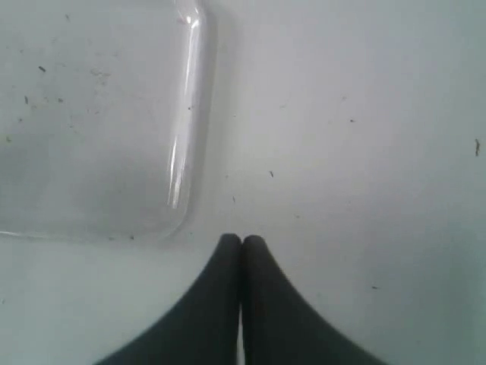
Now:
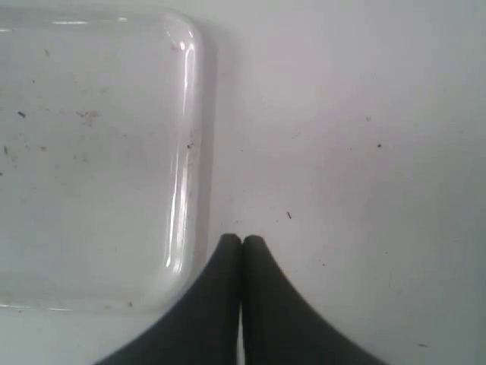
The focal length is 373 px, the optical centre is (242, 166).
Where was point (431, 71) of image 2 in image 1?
[398, 60]
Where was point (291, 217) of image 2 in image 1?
[273, 176]
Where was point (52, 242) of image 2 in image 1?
[64, 181]
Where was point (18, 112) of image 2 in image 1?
[39, 67]
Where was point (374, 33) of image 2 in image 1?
[353, 24]
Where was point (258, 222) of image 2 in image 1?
[245, 176]
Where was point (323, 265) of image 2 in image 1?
[298, 215]
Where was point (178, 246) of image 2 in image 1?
[176, 190]
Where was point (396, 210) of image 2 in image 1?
[361, 173]
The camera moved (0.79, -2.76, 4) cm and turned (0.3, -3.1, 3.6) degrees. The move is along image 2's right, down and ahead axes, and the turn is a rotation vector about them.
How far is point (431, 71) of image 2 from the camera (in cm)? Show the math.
Match in image 1: (398, 60)
Lens distortion: small
Corrected for the turn = (398, 60) rotated by (-0.3, 3.1, -3.6) degrees = (415, 49)
Shift in y = 49 - 71 = -22 px
Pixels from centre = 49 - 166 = -117 px
Depth = (focal length * move down - pixels from centre * move ahead) / shift = (373 * (-2.76) - (-117) * 4) / (-22) = (-1029.48 - (-468)) / (-22) = -561.48 / (-22) = 25.5 cm
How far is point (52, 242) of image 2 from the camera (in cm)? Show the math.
Match in image 1: (64, 181)
Lens distortion: small
Corrected for the turn = (64, 181) rotated by (-0.3, 3.1, -3.6) degrees = (89, 193)
Shift in y = 193 - 242 = -49 px
Pixels from centre = 193 - 166 = 27 px
Depth = (focal length * move down - pixels from centre * move ahead) / shift = (373 * (-2.76) - 27 * 4) / (-49) = (-1029.48 - 108) / (-49) = -1137.48 / (-49) = 23.2 cm
